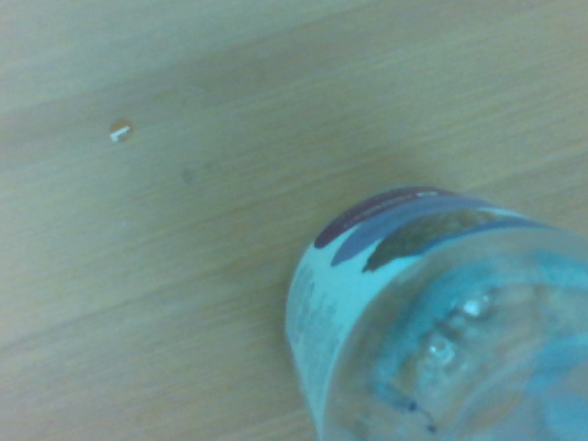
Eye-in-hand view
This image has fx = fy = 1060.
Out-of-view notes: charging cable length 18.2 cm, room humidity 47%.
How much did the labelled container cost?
I can't tell its price from the photo.
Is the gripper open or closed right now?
I can't tell, because no gripper is visible in the photo.
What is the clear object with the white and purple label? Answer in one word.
Bottle
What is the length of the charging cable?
18.2 cm
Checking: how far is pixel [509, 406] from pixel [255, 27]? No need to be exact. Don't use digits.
Sixteen centimetres.
